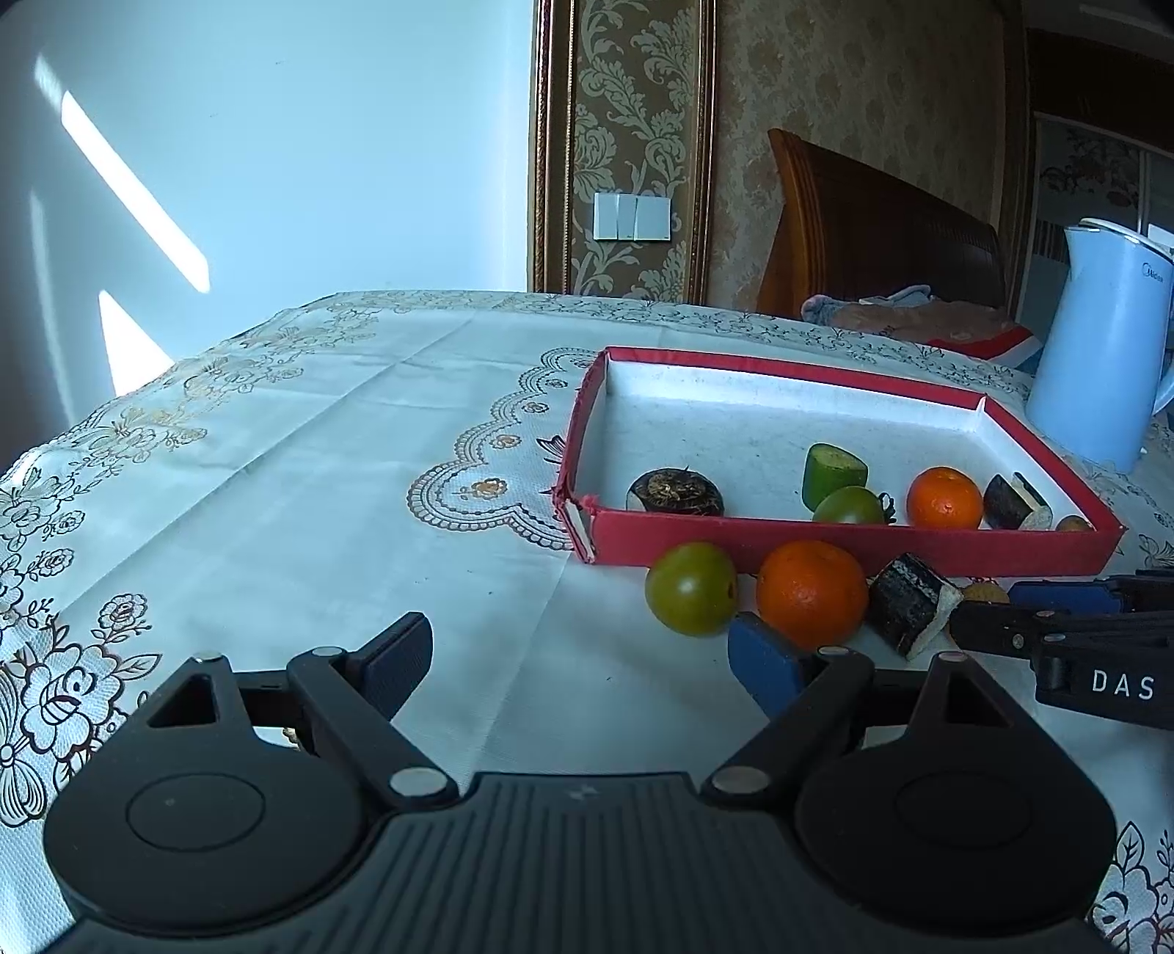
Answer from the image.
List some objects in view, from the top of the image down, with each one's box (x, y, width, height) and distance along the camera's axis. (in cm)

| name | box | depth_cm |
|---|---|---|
| wooden headboard | [757, 128, 249, 189] | 119.0 |
| white light switch | [593, 193, 26, 48] | 90.9 |
| white light switch | [634, 195, 37, 46] | 96.2 |
| red white box | [553, 347, 572, 230] | 34.8 |
| green cucumber piece | [801, 443, 67, 70] | 24.9 |
| green tomato | [812, 486, 82, 39] | 21.8 |
| green tomato | [645, 542, 92, 94] | 18.3 |

